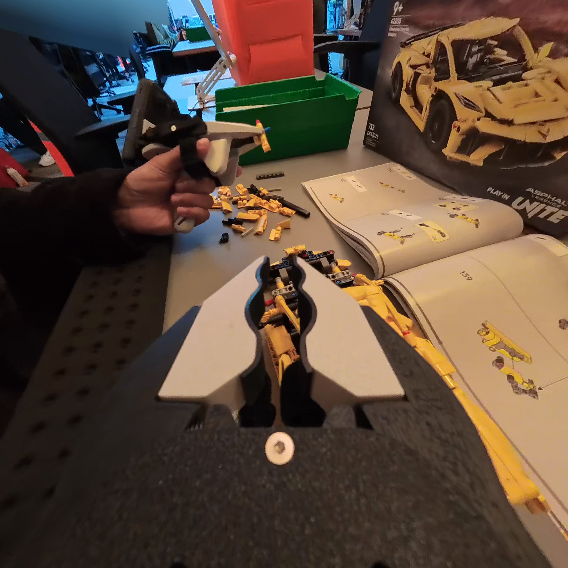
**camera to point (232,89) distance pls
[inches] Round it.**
About 22 inches.

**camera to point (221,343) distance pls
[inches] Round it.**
About 3 inches.

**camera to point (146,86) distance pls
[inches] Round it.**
About 12 inches.

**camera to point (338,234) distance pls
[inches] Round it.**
About 13 inches.

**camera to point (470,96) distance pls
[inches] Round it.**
About 13 inches.

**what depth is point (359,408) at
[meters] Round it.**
About 0.06 meters.

